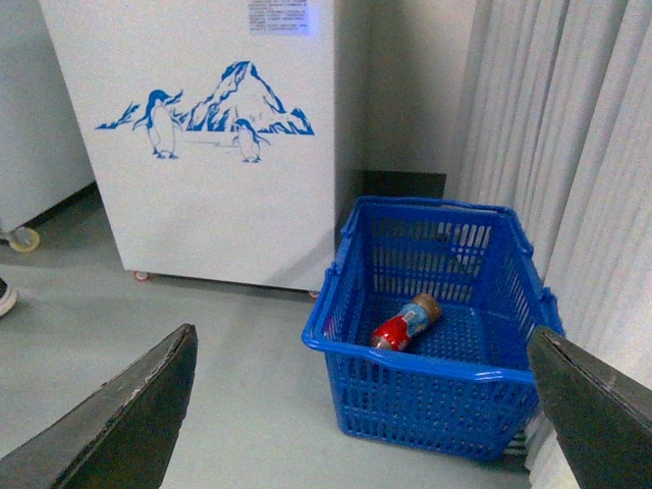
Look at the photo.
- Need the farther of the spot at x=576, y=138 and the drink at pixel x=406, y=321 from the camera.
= drink at pixel x=406, y=321
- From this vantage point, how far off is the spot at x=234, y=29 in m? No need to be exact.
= 0.63
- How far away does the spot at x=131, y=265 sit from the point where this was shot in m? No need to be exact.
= 0.93
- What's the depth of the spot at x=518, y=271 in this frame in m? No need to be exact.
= 0.64
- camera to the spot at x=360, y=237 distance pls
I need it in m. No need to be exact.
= 0.81
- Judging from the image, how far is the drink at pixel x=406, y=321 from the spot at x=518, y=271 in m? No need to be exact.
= 0.23
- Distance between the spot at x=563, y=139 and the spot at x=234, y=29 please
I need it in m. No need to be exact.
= 0.51
